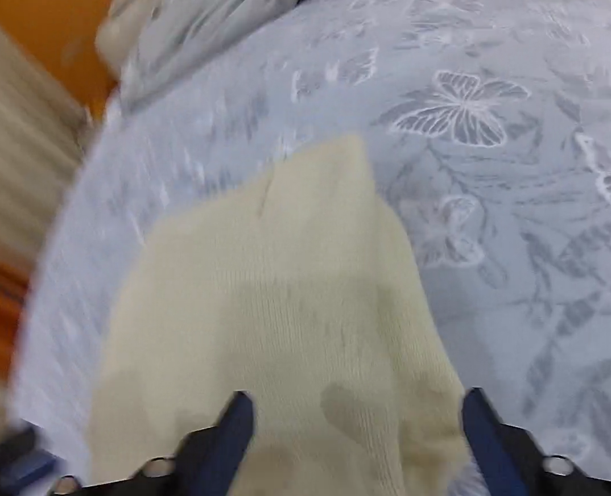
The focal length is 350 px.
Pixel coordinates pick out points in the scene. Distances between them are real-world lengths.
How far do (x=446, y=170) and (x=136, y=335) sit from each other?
26.8cm

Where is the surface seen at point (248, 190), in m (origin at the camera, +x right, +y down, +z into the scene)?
(-0.044, -0.044, 0.267)

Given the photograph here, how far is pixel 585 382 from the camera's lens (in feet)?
0.455

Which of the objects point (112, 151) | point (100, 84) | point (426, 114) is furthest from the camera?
point (100, 84)

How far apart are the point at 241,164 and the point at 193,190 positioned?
82 millimetres

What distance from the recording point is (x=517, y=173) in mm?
232

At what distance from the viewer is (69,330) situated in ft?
1.580

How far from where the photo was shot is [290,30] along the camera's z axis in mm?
706

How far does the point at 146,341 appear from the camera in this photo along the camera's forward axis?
0.736ft

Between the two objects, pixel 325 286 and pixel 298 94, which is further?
pixel 298 94

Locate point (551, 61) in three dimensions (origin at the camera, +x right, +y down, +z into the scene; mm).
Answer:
(257, -227, 285)

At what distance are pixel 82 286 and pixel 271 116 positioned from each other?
41.5 centimetres

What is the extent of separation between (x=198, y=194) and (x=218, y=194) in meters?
0.045

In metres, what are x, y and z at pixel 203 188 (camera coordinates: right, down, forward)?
(-0.133, -0.080, 0.448)

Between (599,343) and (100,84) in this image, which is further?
(100,84)

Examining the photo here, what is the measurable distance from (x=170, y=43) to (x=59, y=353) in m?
0.954

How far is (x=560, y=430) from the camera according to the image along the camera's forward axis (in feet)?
0.436

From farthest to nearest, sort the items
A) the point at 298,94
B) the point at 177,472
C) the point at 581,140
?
the point at 298,94 → the point at 581,140 → the point at 177,472

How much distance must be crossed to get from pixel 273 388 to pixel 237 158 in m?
0.344

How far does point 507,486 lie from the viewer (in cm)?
6.1

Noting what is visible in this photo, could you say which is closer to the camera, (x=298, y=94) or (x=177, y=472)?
(x=177, y=472)

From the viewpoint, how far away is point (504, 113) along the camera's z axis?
0.272m

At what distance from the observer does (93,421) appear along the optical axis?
8.32 inches
